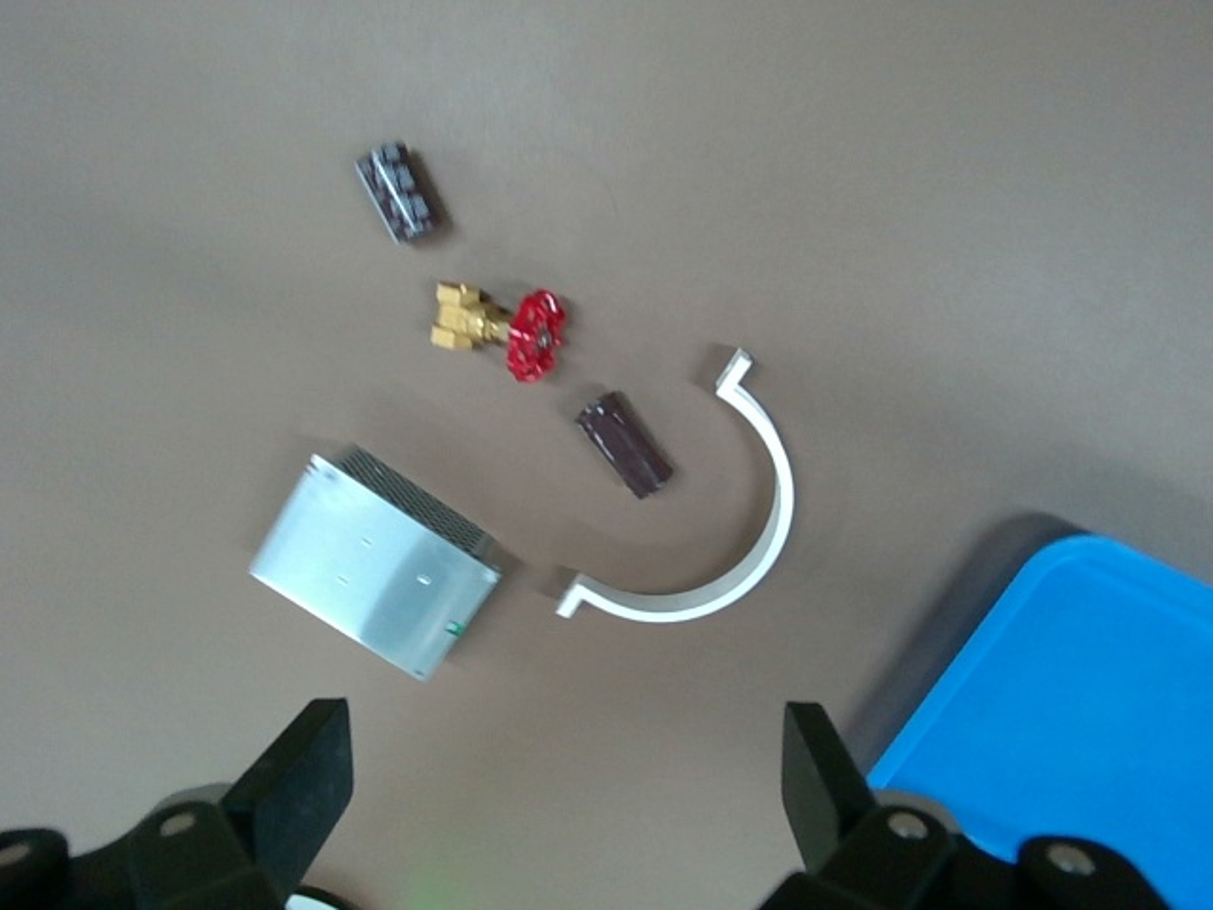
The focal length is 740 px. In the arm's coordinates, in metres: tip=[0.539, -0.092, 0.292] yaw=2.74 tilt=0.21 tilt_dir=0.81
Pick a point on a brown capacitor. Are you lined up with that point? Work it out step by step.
Brown capacitor: at (622, 444)
Going straight down, the gripper lands at: (628, 438)
Gap right in the image ≈ -0.004 m
Gap up in the image ≈ -0.004 m
Image right, in the arm's axes = (cos(yaw), sin(yaw)) = (cos(2.74), sin(2.74)) = (-0.920, 0.391)
Image up, in the arm's axes = (-sin(yaw), cos(yaw)) = (-0.391, -0.920)
Move = gap right × image right + gap up × image up = -0.004 × (-0.920, 0.391) + (-0.004) × (-0.391, -0.920) = (0.005, 0.002) m
Goal = tip + move = (0.539, -0.092) + (0.005, 0.002) = (0.544, -0.090) m
Distance to move = √(0.005² + 0.002²) = 0.005 m
Lined up (within 0.02 m)? 0.005 < 0.02, so yes
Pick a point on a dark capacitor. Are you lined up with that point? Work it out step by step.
Dark capacitor: at (402, 194)
Going straight down, the gripper lands at: (628, 438)
Gap right in the image ≈ -0.120 m
Gap up in the image ≈ 0.136 m
Image right, in the arm's axes = (cos(yaw), sin(yaw)) = (cos(2.74), sin(2.74)) = (-0.920, 0.391)
Image up, in the arm's axes = (-sin(yaw), cos(yaw)) = (-0.391, -0.920)
Move = gap right × image right + gap up × image up = -0.120 × (-0.920, 0.391) + 0.136 × (-0.391, -0.920) = (0.057, -0.172) m
Goal = tip + move = (0.539, -0.092) + (0.057, -0.172) = (0.596, -0.264) m
Distance to move = √(0.057² + (-0.172)²) = 0.181 m
Lined up (within 0.02 m)? 0.181 ≥ 0.02, so no
